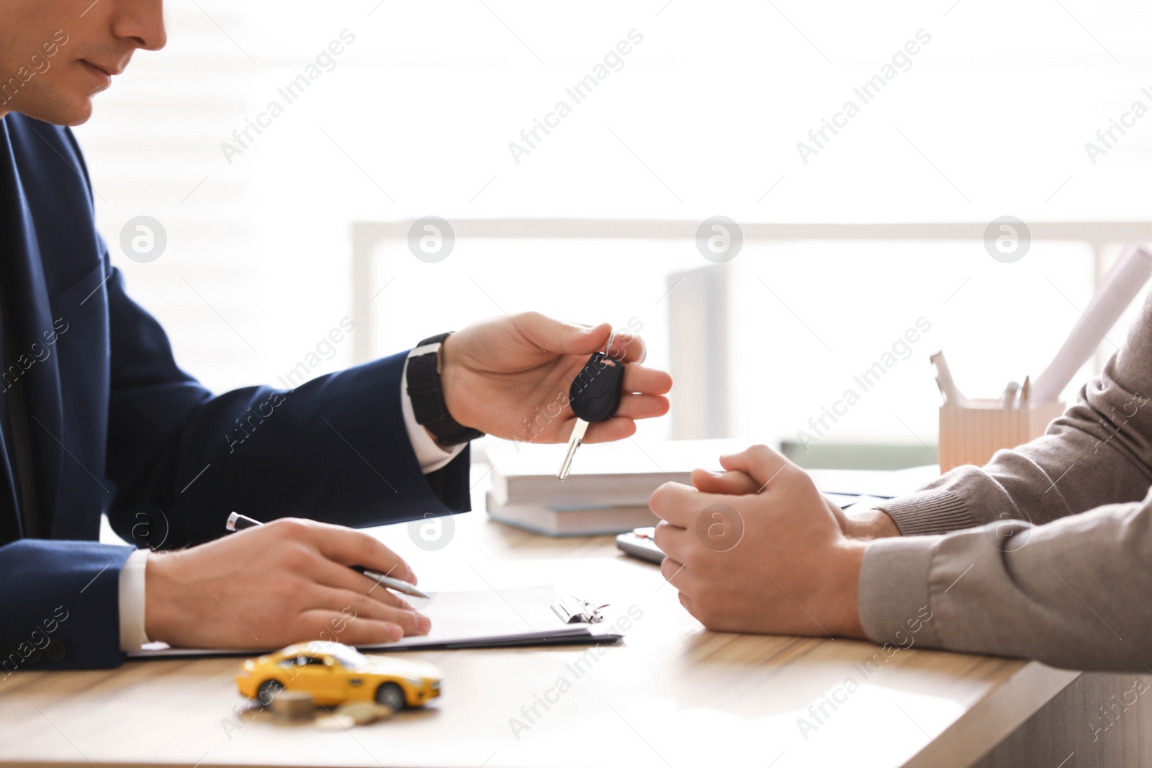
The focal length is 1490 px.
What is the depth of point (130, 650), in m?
0.837
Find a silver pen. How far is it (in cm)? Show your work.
Location: (372, 575)
Endpoints: (230, 517), (428, 598)
Apparent size = √((428 − 230)² + (598 − 517)²) = 214 px
Physical size ≈ 13.1 cm
Distance from the camera = focal length × physical size ÷ apparent size = 1490 × 13.1 ÷ 214 = 91.2 cm
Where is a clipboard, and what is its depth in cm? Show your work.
Location: (474, 623)
Endpoints: (128, 654), (605, 616)
Apparent size = √((605 − 128)² + (654 − 616)²) = 479 px
Physical size ≈ 28.0 cm
Distance from the camera = focal length × physical size ÷ apparent size = 1490 × 28.0 ÷ 479 = 87.1 cm
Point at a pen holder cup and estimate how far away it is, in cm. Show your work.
Location: (988, 430)
Endpoints: (940, 443), (1063, 409)
Apparent size = √((1063 − 940)² + (443 − 409)²) = 128 px
Physical size ≈ 10.7 cm
Distance from the camera = focal length × physical size ÷ apparent size = 1490 × 10.7 ÷ 128 = 124.6 cm
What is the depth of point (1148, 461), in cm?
104.9
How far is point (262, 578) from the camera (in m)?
0.848
